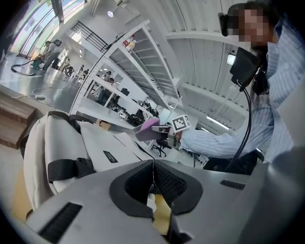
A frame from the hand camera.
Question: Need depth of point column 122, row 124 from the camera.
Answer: 1.165 metres

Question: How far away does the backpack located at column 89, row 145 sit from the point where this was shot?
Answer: 0.155 metres

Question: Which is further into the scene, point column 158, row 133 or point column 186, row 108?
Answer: Point column 186, row 108

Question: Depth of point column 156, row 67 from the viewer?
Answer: 1.337 metres

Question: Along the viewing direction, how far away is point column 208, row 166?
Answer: 0.328 metres

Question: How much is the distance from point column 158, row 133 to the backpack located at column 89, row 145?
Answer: 0.334 metres

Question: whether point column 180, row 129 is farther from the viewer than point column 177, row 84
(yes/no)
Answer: No

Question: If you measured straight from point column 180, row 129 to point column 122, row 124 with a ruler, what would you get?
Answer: 1.035 metres

